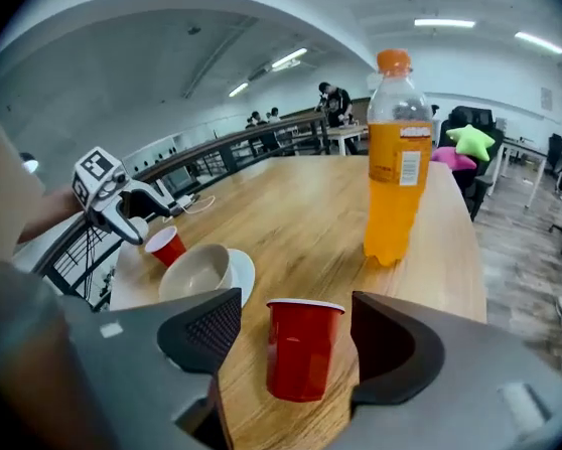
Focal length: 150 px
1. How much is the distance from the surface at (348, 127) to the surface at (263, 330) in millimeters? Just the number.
2581
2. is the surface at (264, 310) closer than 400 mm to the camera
Yes.
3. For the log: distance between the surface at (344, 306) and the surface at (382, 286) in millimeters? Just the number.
55
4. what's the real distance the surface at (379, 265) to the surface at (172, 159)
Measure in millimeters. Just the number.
983
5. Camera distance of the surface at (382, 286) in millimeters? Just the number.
160
